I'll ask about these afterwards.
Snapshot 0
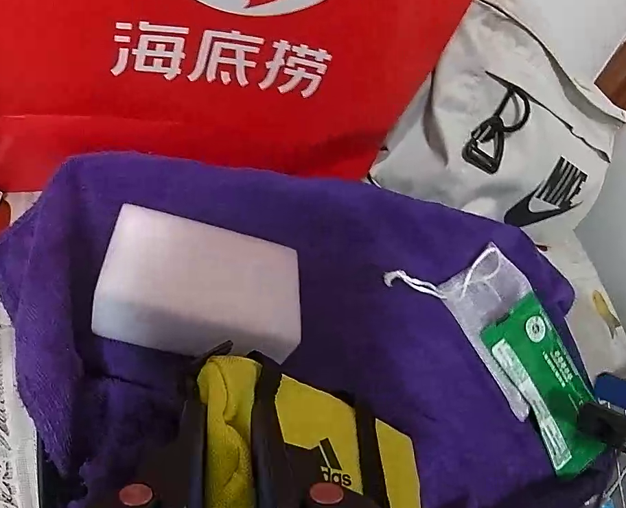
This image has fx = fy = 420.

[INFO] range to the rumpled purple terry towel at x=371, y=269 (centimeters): 25.4
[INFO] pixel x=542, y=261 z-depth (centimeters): 31.3
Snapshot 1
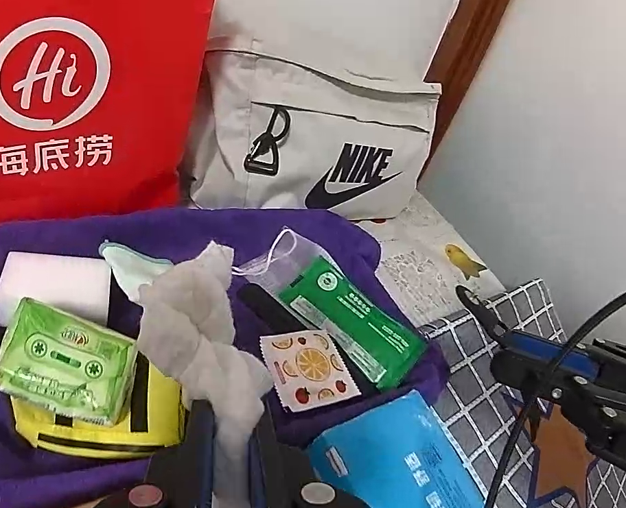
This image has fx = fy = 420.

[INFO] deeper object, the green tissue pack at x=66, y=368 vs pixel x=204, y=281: green tissue pack at x=66, y=368
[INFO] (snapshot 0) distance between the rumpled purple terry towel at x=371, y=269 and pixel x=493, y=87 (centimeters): 15.4
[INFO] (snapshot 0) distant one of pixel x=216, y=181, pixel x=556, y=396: pixel x=556, y=396
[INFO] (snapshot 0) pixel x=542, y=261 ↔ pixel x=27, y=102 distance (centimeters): 36.2
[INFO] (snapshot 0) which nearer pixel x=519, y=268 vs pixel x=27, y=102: pixel x=27, y=102
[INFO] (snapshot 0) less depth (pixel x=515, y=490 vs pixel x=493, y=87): pixel x=515, y=490
